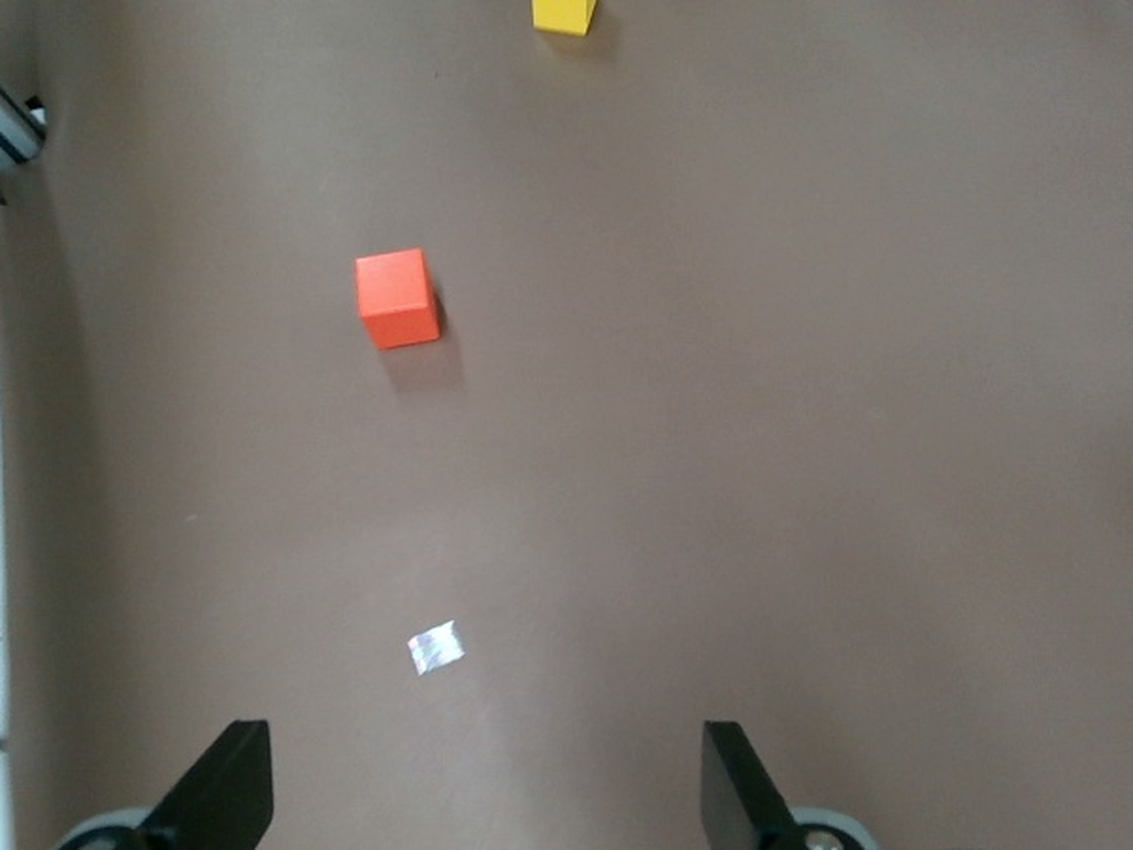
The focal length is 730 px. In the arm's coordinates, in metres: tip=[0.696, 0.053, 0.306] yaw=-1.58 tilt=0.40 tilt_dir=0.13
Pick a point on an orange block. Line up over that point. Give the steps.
Orange block: pixel (398, 306)
Spot straight below the gripper: (554, 709)
Gap right in the picture ~ -0.099 m
Gap up in the picture ~ 0.271 m
Picture right, in the arm's axes = (cos(yaw), sin(yaw)) = (cos(-1.58), sin(-1.58)) = (-0.009, -1.000)
Picture up, in the arm's axes = (-sin(yaw), cos(yaw)) = (1.000, -0.009)
Move = gap right * picture right + gap up * picture up = -0.099 * (-0.009, -1.000) + 0.271 * (1.000, -0.009) = (0.272, 0.097) m
Target = tip + move = (0.696, 0.053) + (0.272, 0.097) = (0.968, 0.150) m
Distance to move = sqrt(0.272**2 + 0.097**2) = 0.289 m
Lined up before the move (within 0.02 m)? 0.289 >= 0.02, so no
